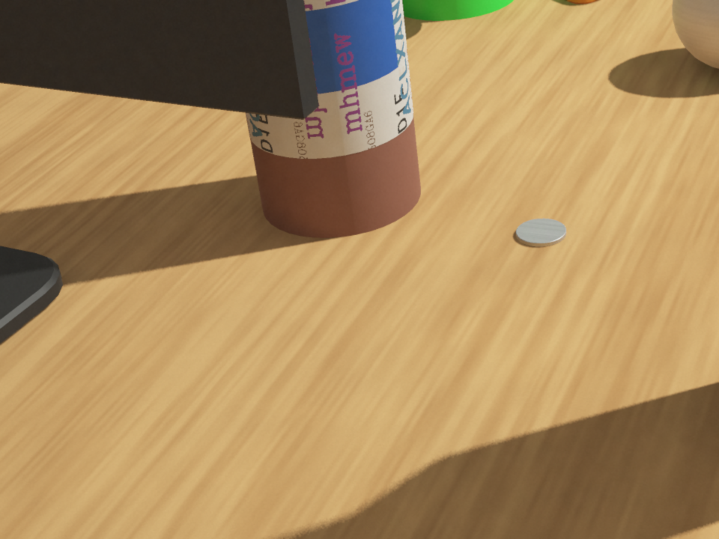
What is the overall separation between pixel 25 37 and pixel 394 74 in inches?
8.11

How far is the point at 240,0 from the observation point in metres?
0.321

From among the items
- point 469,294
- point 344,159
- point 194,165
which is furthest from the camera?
point 194,165

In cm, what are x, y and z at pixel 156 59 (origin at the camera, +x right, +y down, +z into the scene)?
(-5.7, -5.8, 34.5)

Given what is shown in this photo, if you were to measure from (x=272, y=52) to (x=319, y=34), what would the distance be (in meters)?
0.190

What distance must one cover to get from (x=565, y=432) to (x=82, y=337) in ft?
0.676

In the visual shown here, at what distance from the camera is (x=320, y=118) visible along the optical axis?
529 mm

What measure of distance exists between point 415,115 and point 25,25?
0.326m

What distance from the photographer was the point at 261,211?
58.9 cm

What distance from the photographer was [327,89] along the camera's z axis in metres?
0.522

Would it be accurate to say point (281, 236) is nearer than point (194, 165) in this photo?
Yes

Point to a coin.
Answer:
[541,232]

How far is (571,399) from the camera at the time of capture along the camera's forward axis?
1.442 ft

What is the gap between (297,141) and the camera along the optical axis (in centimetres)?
53.7

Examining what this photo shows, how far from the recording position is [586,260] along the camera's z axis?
51.8 centimetres

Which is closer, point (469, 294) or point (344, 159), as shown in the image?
point (469, 294)

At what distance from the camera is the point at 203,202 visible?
60.4cm

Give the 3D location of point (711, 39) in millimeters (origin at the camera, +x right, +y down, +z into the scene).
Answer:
(180, -118, 635)
